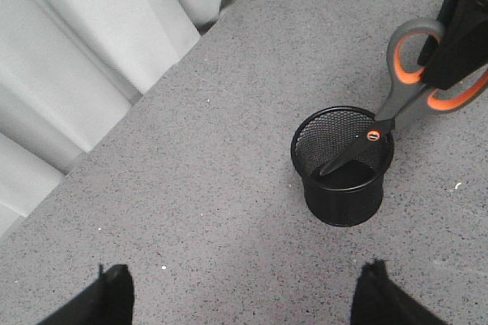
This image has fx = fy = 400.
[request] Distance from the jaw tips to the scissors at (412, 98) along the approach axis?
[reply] 216 millimeters
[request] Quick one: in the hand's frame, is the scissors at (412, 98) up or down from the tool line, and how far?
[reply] 21 millimeters up
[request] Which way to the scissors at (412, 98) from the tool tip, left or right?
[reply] Right
